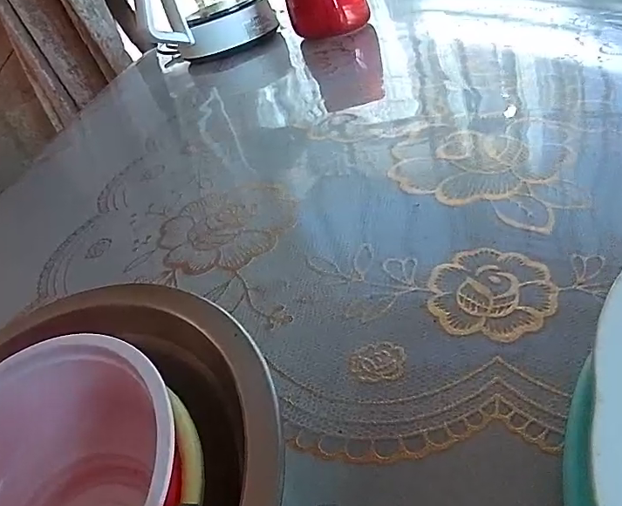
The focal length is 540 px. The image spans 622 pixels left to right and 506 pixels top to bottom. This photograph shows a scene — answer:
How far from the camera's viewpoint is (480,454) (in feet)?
0.52

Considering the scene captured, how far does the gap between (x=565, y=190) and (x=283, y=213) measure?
155 millimetres

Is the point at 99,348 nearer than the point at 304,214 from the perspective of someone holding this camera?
Yes

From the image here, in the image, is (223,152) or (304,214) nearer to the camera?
(304,214)

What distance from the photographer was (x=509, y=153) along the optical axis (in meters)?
0.30

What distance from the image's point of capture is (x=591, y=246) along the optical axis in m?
0.22

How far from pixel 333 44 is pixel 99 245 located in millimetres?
351

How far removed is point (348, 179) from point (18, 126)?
1.44m

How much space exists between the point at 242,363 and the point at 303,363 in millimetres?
70

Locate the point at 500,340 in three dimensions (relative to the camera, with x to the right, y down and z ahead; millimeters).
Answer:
(73, 31, 194)

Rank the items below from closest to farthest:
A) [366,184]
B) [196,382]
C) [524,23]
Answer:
[196,382] → [366,184] → [524,23]

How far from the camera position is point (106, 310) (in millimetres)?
184

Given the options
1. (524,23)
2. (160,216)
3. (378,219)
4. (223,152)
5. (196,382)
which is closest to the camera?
(196,382)

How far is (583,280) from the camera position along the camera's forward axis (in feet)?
0.68

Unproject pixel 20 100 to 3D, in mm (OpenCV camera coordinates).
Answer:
(-807, -483, 1349)

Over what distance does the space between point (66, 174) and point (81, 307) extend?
13.63 inches

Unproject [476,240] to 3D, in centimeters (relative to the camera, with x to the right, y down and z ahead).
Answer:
(7.7, -0.8, 24.4)

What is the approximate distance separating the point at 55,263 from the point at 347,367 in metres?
0.24

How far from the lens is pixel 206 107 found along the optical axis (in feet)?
1.63

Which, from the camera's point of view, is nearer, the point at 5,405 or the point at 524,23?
the point at 5,405

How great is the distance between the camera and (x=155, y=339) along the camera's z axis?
174 mm

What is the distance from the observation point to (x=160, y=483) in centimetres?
11.2

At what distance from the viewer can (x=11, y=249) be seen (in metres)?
0.40
